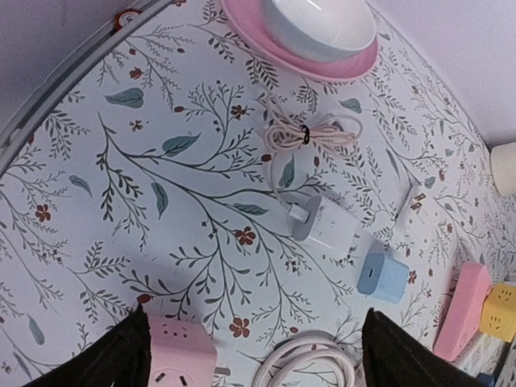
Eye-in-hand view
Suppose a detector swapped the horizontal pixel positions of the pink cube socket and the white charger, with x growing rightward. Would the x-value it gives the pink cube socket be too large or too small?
Too large.
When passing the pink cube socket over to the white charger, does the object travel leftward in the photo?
No.
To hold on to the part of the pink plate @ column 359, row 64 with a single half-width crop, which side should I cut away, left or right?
Left.
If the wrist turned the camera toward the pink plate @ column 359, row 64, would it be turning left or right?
Right.
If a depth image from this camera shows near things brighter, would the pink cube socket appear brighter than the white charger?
Yes.
